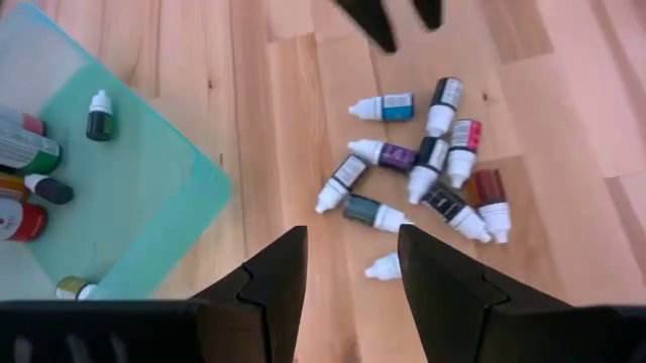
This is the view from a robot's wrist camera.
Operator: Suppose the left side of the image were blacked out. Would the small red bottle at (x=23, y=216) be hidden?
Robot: yes
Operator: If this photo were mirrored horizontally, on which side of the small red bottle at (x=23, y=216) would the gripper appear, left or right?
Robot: left
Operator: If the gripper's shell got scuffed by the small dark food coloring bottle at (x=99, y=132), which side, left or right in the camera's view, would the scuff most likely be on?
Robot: left
